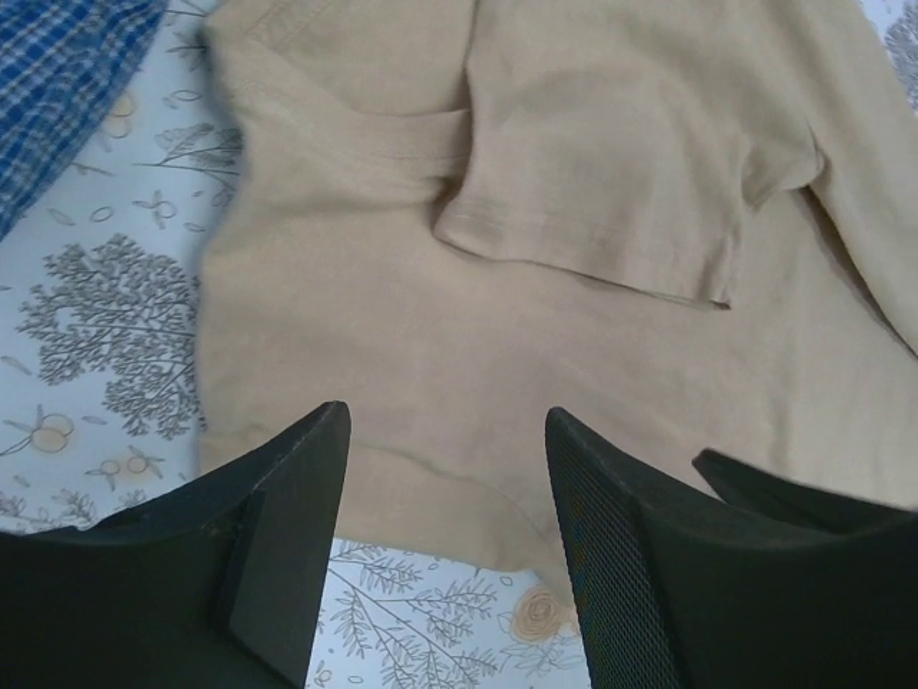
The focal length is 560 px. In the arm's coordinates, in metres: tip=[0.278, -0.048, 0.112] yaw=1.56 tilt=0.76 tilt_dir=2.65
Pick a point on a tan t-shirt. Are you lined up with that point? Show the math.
Tan t-shirt: at (623, 178)
Spot straight below the gripper: (352, 346)
Offset right in the picture ~ 0.117 m
Offset up in the picture ~ 0.070 m
Picture right, in the arm's axes = (cos(yaw), sin(yaw)) = (cos(1.56), sin(1.56)) = (0.011, 1.000)
Picture up, in the arm's axes = (-sin(yaw), cos(yaw)) = (-1.000, 0.011)
Move = offset right * picture right + offset up * picture up = 0.117 * (0.011, 1.000) + 0.070 * (-1.000, 0.011) = (-0.069, 0.118) m
New position = tip + move = (0.278, -0.048) + (-0.069, 0.118) = (0.209, 0.070) m
Distance to move = sqrt((-0.069)**2 + 0.118**2) = 0.137 m
Lined up (within 0.02 m)? 0.137 >= 0.02, so no
